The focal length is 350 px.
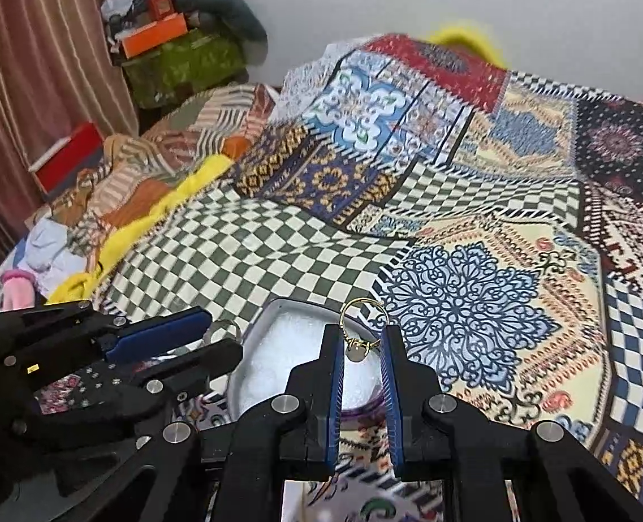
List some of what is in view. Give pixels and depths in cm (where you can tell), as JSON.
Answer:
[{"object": "striped curtain", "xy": [17, 47]}, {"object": "thin gold ring", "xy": [362, 324]}, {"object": "silver ring", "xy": [223, 329]}, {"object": "patchwork cloth", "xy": [480, 245], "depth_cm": 26.4}]

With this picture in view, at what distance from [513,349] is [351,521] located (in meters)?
0.140

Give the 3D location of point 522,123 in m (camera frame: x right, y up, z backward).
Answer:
(0.320, 0.222, -0.463)

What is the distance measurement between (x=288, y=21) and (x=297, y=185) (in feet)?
4.285

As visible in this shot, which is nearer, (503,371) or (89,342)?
(89,342)

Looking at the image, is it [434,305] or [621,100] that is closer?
[434,305]

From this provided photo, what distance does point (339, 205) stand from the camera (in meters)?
0.365

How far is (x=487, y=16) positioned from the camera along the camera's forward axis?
88.1 cm

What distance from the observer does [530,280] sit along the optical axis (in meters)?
0.224

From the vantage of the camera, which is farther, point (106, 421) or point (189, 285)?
point (189, 285)

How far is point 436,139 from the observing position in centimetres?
43.2

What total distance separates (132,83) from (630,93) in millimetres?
2121

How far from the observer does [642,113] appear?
36.6cm

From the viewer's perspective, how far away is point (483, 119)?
46.2 centimetres

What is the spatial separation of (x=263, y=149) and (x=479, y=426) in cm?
46.1

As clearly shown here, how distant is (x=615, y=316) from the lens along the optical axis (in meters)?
0.188

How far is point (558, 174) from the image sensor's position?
0.343 meters

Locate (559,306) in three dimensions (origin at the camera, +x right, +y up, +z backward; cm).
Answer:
(15.8, -3.2, -19.4)
